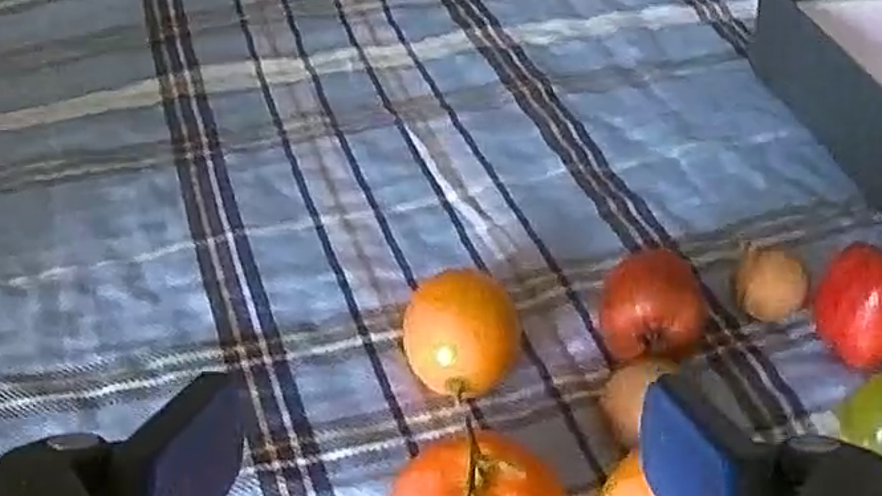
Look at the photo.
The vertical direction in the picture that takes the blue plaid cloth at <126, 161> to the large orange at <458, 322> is down.
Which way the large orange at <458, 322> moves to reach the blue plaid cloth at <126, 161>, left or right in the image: left.
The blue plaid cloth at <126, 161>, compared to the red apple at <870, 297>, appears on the left side in the image.
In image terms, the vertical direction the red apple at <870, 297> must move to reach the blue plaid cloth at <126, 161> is up.
